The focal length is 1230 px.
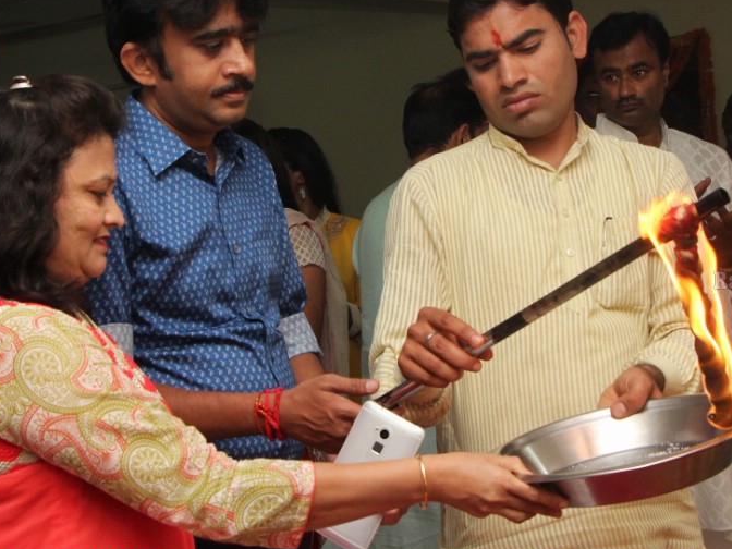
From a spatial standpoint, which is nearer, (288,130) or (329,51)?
(288,130)

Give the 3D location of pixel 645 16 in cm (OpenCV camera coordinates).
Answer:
(75, -69, 329)

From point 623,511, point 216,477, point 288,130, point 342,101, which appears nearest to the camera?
point 216,477

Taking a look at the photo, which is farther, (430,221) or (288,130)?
(288,130)

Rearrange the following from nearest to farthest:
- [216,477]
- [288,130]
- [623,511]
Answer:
1. [216,477]
2. [623,511]
3. [288,130]

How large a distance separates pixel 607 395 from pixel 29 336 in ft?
2.78

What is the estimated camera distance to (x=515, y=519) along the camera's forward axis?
4.79ft

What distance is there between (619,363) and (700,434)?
28 centimetres

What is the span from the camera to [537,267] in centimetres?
191

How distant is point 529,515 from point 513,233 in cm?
59

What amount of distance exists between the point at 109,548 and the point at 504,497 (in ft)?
1.49

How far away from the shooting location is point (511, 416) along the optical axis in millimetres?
1912

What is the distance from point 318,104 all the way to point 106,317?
7.15 metres

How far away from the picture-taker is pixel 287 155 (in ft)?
13.6

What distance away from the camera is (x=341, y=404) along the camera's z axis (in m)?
1.69

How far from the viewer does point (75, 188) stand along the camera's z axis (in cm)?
141

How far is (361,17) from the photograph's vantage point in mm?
8488

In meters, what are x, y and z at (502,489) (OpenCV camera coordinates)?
(0.16, 0.25, 1.41)

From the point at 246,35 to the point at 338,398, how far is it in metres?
0.57

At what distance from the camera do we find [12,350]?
1.31m

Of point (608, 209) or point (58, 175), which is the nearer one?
point (58, 175)

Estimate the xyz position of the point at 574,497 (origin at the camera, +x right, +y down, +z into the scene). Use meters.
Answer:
(0.22, 0.24, 1.33)

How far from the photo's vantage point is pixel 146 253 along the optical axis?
1.76 metres
